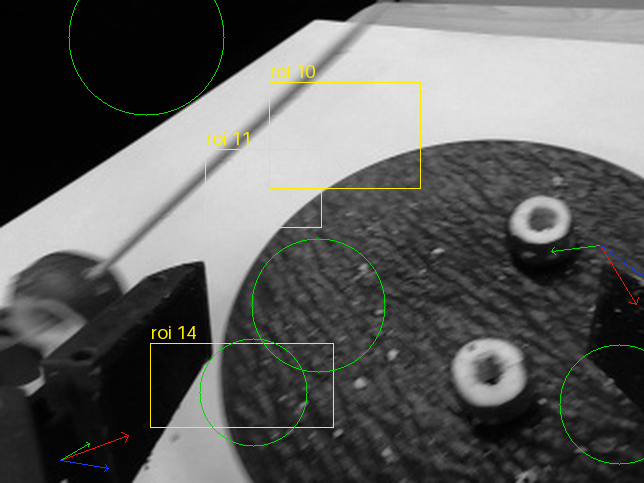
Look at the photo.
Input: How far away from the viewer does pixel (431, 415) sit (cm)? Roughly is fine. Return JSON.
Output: {"answer_cm": 16}
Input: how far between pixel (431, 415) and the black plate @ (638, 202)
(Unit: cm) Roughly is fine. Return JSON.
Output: {"answer_cm": 13}
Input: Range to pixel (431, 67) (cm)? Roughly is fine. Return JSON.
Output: {"answer_cm": 36}
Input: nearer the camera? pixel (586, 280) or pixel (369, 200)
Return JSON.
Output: {"answer": "pixel (586, 280)"}
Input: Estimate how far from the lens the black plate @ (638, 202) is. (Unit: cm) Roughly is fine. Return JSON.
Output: {"answer_cm": 18}
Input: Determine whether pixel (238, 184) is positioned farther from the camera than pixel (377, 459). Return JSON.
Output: {"answer": true}
